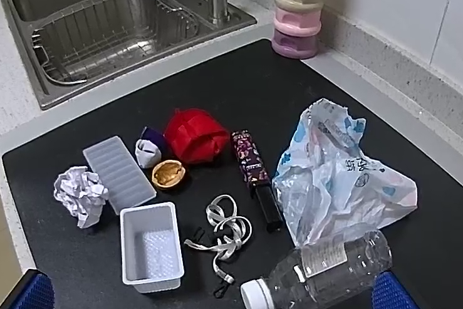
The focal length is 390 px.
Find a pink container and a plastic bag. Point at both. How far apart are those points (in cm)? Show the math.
Pink container: at (292, 47), depth ≈ 56.3 cm
Plastic bag: at (334, 193), depth ≈ 34.9 cm
Difference in the image plane ≈ 21.0 cm
Depth difference = 56.3 - 34.9 = 21.4 cm
Straight-line distance = √(difference in the image plane² + depth difference²) = √(21.0² + 21.4²) = 30.0 cm
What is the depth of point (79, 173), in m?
0.392
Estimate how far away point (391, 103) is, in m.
0.499
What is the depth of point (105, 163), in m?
0.439
